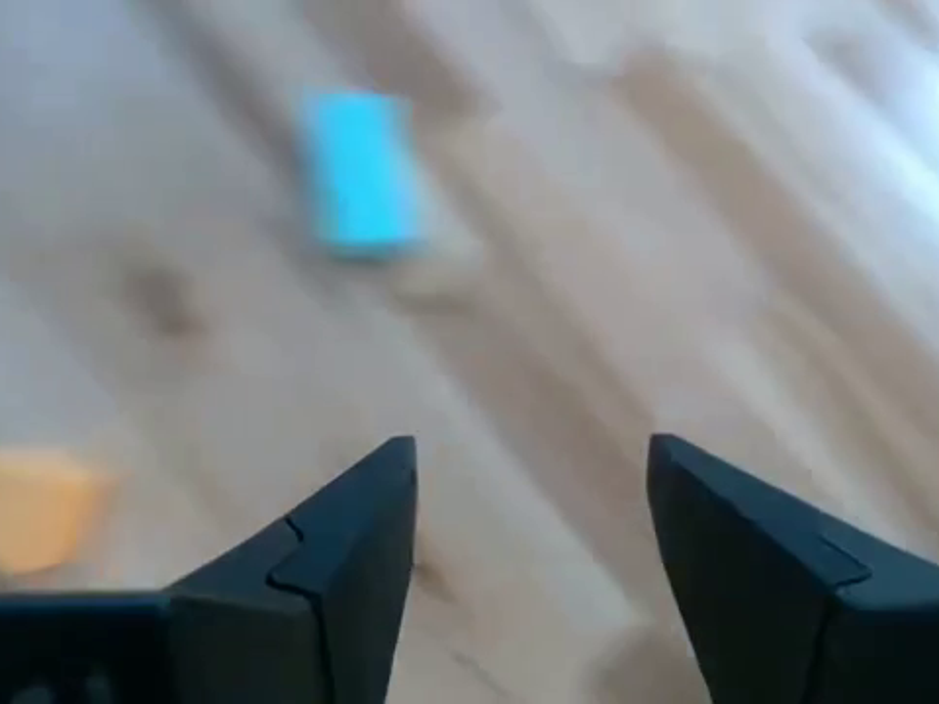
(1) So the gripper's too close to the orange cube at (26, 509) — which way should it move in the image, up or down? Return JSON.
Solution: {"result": "up"}
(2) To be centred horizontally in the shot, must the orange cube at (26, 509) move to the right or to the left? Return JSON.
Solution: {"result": "right"}
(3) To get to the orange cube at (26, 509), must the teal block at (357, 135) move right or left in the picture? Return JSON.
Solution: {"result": "left"}
